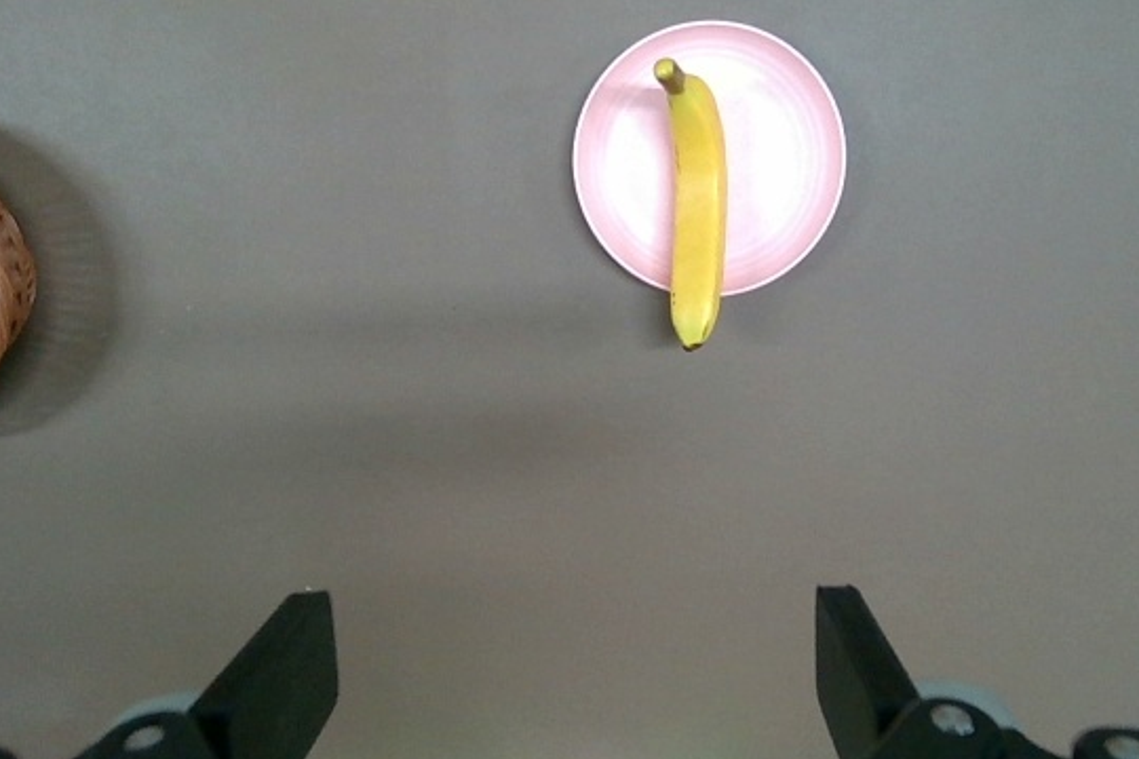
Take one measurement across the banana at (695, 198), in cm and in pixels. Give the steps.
Physical span ≈ 17.8 cm
Opposite edges: (687, 75), (705, 340)
Span in the image = sqrt((705 - 687)^2 + (340 - 75)^2) = 266 px
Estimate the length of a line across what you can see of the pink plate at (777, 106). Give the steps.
Physical span ≈ 19.6 cm
Opposite edges: (574, 158), (844, 158)
Span in the image = 844 - 574 = 270 px
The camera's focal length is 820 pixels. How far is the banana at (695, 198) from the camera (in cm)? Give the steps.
Distance from the camera = focal length * physical span / span in the image = 820 * 17.8 / 266 = 54.9 cm
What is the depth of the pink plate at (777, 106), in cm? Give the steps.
Distance from the camera = focal length * physical span / span in the image = 820 * 19.6 / 270 = 59.5 cm
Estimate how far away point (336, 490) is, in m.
0.652
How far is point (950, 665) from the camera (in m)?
0.669
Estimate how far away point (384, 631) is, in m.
0.670
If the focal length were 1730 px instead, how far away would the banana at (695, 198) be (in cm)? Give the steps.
Distance from the camera = focal length * physical span / span in the image = 1730 * 17.8 / 266 = 115.8 cm
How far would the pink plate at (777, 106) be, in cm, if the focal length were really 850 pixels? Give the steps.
Distance from the camera = focal length * physical span / span in the image = 850 * 19.6 / 270 = 61.7 cm
